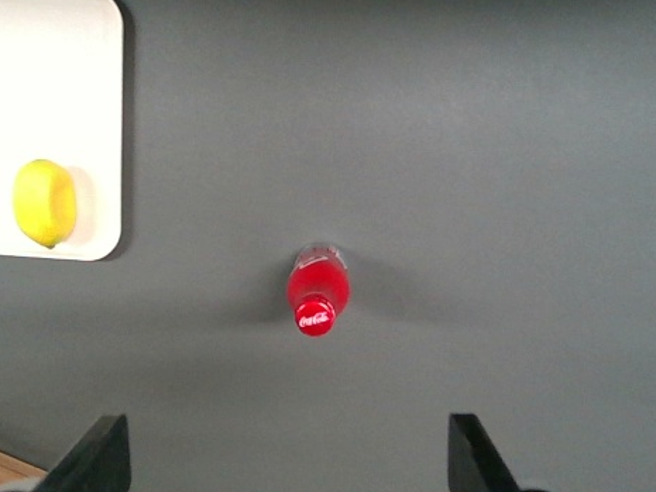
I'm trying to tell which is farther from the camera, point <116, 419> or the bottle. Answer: It would be the bottle.
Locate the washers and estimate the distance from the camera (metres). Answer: I'd need a view that shows the washers, and this one doesn't.
